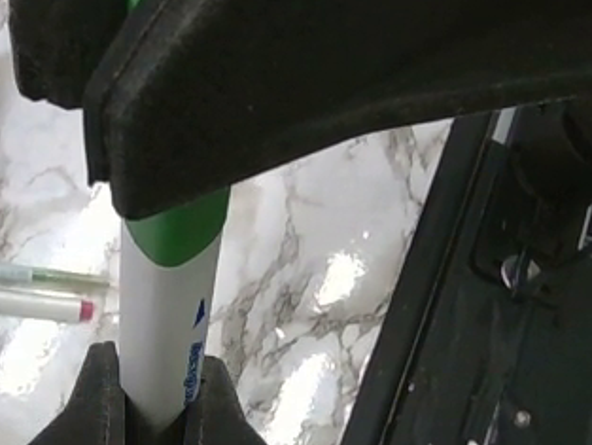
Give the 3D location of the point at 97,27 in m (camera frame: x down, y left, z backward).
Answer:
(-0.018, 0.018, -0.067)

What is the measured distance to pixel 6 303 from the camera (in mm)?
404

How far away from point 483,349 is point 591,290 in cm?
10.2

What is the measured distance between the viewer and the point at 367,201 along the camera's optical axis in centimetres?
51.6

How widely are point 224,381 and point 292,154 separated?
5.8 centimetres

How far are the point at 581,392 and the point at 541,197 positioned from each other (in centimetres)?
13.6

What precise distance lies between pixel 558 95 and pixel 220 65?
4.5 centimetres

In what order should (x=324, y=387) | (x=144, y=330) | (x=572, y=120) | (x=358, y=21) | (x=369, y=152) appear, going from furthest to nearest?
(x=369, y=152) > (x=572, y=120) > (x=324, y=387) > (x=144, y=330) > (x=358, y=21)

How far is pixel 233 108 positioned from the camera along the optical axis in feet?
0.218

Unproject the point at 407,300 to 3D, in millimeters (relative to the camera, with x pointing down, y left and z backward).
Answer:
(51, -72, -495)

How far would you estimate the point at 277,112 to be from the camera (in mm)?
71

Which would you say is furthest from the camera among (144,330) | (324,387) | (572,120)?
(572,120)

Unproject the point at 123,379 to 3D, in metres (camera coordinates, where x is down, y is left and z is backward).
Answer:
(0.024, 0.026, -0.110)

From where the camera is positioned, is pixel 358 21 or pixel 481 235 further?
pixel 481 235

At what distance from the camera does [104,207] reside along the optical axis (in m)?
0.452

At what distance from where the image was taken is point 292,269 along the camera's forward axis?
0.477 metres

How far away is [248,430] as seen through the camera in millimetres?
98

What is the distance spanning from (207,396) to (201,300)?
0.020 meters

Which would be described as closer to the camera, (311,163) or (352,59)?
(352,59)

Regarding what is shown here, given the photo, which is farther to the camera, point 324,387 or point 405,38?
point 324,387

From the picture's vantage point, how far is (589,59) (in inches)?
3.58

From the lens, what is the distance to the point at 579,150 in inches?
19.67

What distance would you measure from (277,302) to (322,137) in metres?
0.393
